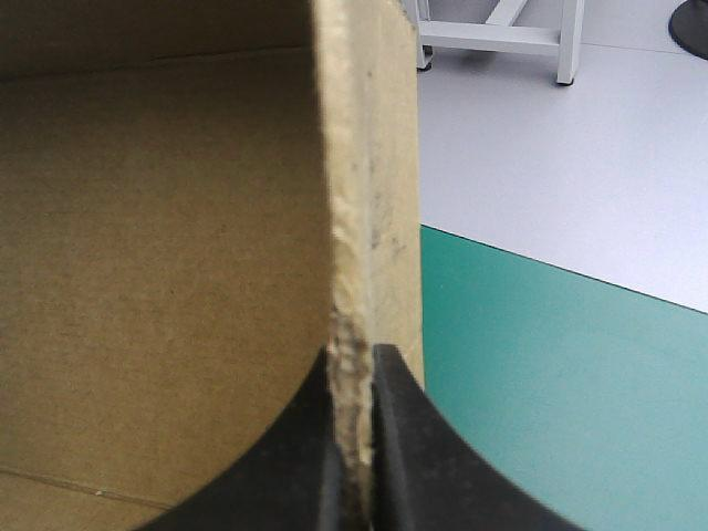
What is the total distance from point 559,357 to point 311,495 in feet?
1.56

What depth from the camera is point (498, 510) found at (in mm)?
63

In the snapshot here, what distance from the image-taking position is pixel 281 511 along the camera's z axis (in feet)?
0.20

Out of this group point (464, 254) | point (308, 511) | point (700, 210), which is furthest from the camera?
point (700, 210)

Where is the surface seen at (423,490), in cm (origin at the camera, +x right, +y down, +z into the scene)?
(0.9, 3.1, 6.8)

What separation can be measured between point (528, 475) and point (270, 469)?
1.407 ft

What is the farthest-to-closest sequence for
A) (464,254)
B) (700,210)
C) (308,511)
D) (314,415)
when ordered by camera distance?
(700,210) → (464,254) → (314,415) → (308,511)

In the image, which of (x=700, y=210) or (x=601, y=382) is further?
(x=700, y=210)

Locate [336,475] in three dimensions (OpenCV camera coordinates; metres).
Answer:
(-0.002, 0.032, 0.074)

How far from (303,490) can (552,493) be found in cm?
43.1

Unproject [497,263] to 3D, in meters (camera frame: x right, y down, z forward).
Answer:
(0.150, 0.025, 0.568)

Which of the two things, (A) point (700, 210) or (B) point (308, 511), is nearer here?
(B) point (308, 511)

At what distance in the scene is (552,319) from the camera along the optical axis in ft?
1.70

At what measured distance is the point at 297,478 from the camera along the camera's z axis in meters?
0.07

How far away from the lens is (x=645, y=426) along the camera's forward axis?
0.45m

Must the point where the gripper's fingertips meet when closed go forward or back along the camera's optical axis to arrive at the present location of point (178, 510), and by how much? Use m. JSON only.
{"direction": "back", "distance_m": 0.061}

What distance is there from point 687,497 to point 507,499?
443 millimetres

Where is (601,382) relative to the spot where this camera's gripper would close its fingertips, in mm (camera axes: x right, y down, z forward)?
(212, 91, 352)

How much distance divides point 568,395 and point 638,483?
0.08 meters

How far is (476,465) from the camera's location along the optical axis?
75mm

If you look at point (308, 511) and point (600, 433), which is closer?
point (308, 511)

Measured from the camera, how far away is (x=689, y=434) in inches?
17.12

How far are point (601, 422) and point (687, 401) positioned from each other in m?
0.07

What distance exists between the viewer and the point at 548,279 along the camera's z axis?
54.5 centimetres

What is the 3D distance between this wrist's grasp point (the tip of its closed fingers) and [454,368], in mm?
406

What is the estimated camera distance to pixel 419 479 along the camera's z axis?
0.07 meters
